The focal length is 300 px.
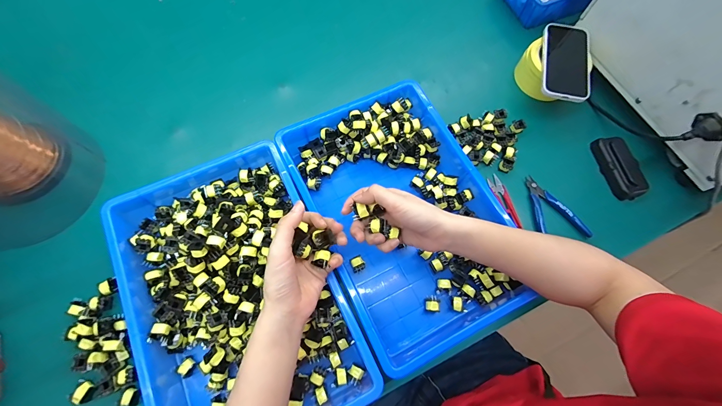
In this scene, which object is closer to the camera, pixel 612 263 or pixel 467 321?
pixel 612 263

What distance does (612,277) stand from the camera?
1.104 feet

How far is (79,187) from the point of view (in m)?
0.497

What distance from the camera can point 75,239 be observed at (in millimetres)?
544

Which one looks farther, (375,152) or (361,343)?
(375,152)

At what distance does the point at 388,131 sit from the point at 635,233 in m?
0.434

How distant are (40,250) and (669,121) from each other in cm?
104.4

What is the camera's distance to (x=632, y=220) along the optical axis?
19.63 inches

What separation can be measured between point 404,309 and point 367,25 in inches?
21.58

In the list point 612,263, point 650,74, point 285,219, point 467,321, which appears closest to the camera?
point 285,219

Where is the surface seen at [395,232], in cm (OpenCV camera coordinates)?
(4.2, 3.6, 36.9)

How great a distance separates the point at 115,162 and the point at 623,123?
84.8cm

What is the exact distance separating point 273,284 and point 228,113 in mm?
363

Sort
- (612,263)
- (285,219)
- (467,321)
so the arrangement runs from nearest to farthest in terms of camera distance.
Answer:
(285,219) → (612,263) → (467,321)

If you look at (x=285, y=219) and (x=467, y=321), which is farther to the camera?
(x=467, y=321)

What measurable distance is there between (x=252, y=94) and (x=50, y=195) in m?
0.346

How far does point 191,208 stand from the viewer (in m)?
0.406

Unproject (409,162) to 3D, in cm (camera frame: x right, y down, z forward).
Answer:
(7.9, -6.4, 49.1)

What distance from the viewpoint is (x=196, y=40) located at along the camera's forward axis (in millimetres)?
570

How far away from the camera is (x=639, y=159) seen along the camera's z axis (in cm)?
50.5

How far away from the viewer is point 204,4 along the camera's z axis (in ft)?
1.986

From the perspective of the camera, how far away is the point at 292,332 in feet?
1.011

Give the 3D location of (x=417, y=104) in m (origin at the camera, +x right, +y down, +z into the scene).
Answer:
(0.093, -0.163, 0.503)
